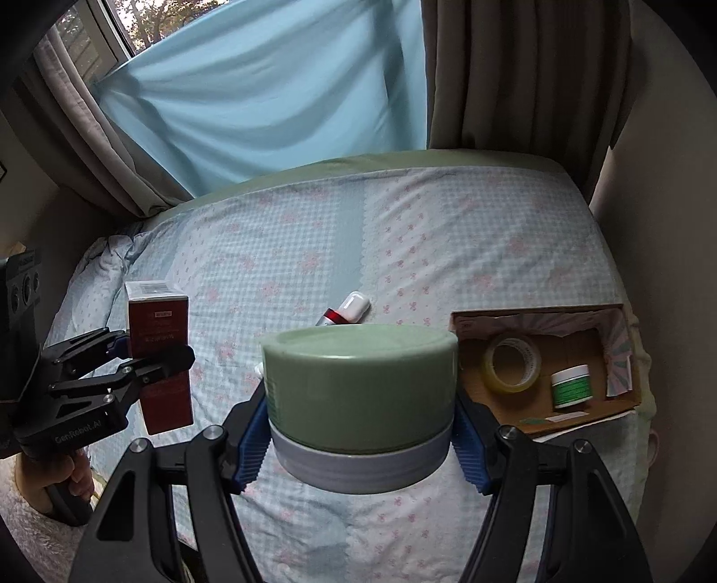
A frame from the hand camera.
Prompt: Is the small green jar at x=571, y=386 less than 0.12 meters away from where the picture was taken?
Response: no

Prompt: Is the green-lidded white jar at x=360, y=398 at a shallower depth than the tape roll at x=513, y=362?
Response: yes

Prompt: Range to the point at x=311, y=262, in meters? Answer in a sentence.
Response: The point at x=311, y=262 appears at a camera distance of 0.571 meters.

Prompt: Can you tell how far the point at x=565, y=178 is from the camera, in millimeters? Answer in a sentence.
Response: From where the picture was taken, the point at x=565, y=178 is about 520 millimeters away.

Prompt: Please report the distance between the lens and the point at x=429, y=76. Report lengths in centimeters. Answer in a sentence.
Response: The z-distance from the camera to the point at x=429, y=76 is 49.8 centimeters.

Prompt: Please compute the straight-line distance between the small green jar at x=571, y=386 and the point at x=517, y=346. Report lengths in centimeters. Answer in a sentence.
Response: The Euclidean distance from the small green jar at x=571, y=386 to the point at x=517, y=346 measures 11.8 centimeters.

